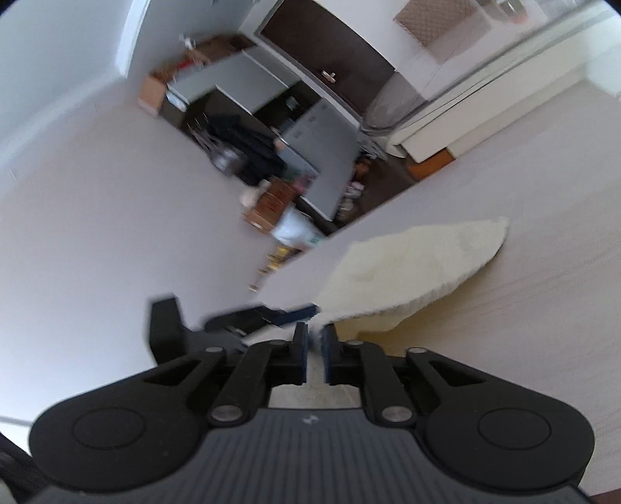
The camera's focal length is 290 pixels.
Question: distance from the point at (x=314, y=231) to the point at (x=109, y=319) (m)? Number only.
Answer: 1.72

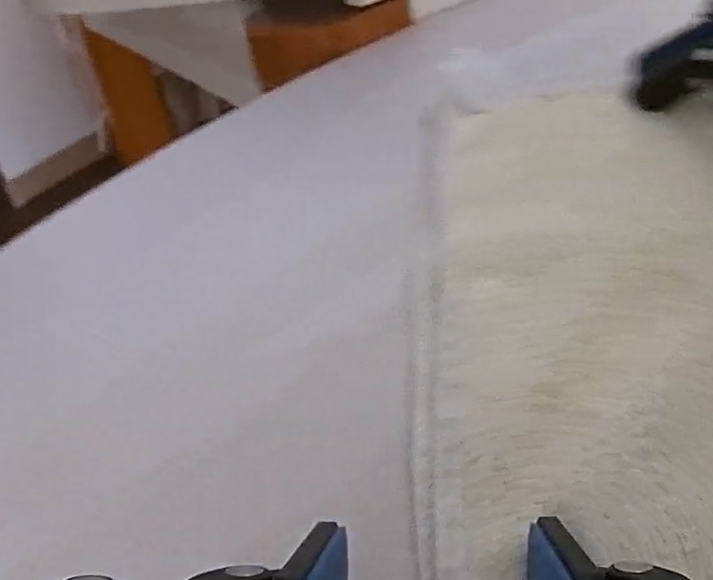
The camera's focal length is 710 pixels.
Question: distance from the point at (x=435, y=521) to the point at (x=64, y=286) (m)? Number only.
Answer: 0.21

